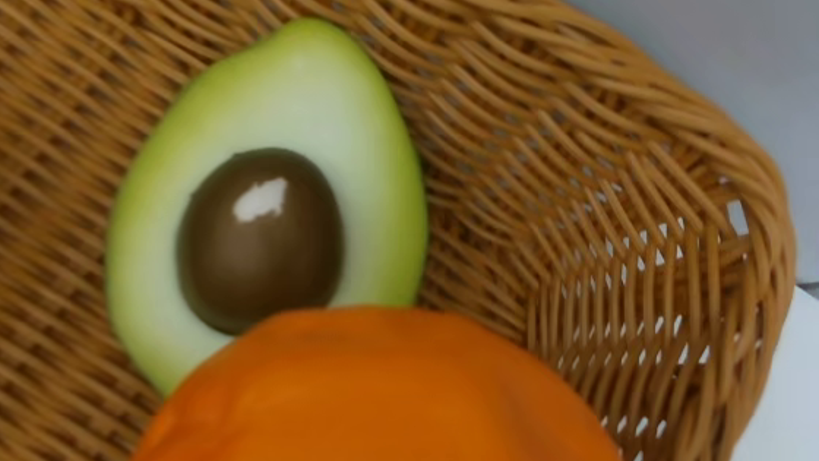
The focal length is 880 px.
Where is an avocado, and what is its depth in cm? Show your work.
Location: (271, 196)
Edge pixels: (108, 252), (409, 140)
Span in the image = sqrt((409 - 108)**2 + (252 - 140)**2) = 321 px
Real span ~ 6.9 cm
Depth = focal length * real span / span in the image = 880 * 6.9 / 321 = 18.9 cm
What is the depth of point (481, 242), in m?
0.244
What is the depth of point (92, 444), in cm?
21.1
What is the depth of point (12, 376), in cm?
20.8
